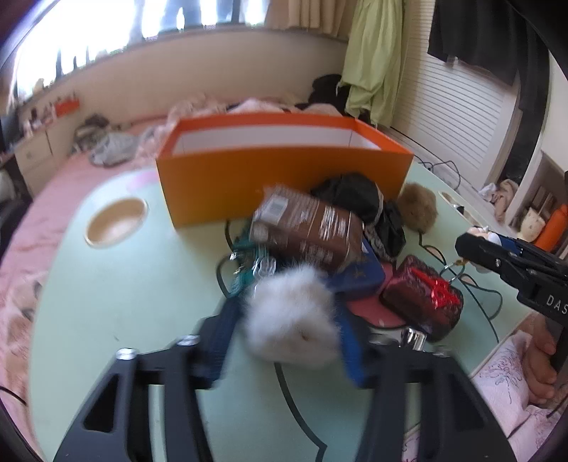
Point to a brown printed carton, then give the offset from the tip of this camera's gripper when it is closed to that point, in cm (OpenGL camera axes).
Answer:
(309, 231), offset (1.5, 3.8, 1.3)

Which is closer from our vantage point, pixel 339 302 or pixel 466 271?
pixel 339 302

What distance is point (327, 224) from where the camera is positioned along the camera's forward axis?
0.411 feet

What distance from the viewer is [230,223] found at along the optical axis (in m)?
0.184

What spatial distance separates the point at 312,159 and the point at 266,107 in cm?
47.4

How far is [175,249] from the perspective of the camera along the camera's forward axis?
0.517ft

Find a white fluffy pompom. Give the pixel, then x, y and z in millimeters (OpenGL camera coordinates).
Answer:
(293, 316), at (5, -34, -89)

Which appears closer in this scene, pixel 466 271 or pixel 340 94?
pixel 466 271

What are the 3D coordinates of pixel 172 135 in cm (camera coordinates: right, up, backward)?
(-11.1, 10.4, -18.4)

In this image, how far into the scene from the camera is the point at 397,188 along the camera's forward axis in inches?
7.98

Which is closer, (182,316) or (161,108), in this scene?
(182,316)

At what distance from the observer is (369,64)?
2.218 feet

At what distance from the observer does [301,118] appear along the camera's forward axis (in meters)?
0.242

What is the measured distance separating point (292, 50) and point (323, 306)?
140.7cm

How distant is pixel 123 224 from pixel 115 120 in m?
1.364

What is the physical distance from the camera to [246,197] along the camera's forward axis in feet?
0.565

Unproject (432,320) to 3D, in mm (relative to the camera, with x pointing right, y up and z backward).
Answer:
(95, -52, -107)

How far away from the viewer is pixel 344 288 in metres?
0.122

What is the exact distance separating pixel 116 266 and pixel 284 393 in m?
0.153
